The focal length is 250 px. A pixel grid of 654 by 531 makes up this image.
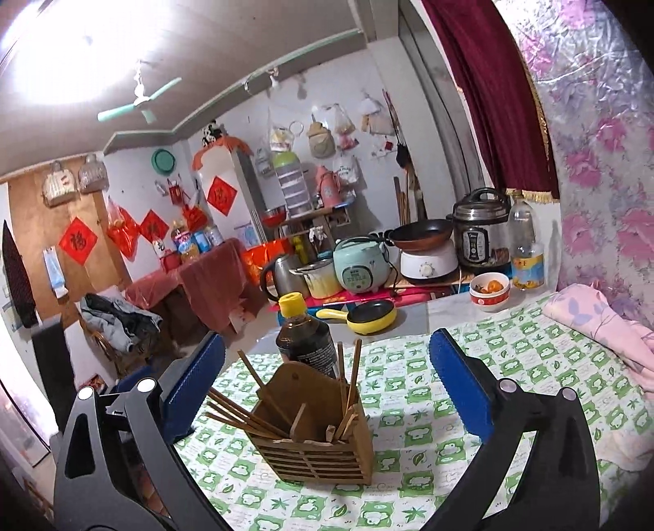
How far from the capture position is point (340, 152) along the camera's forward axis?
90.21 inches

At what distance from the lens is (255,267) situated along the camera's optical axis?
85.69 inches

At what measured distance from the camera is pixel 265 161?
2499mm

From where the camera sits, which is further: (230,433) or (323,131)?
(323,131)

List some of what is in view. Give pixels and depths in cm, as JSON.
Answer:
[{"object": "green-and-white checked tablecloth", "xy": [413, 392], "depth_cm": 40.4}]

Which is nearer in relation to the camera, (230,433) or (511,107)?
(230,433)

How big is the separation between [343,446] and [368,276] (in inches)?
28.81

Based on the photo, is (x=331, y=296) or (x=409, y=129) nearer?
(x=331, y=296)

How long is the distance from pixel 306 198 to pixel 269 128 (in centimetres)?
96.9

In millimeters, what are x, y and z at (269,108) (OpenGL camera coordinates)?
(-617, 1645, -2289)

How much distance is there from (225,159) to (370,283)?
2.104 meters

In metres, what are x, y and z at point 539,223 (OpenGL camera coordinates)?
(0.584, 0.104, -0.506)

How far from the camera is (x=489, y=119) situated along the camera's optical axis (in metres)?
0.710

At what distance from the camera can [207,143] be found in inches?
89.63

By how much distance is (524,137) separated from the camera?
50.2 cm

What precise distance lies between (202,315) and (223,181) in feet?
4.656

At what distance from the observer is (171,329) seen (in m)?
2.025

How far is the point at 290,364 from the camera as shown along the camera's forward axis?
0.937 feet
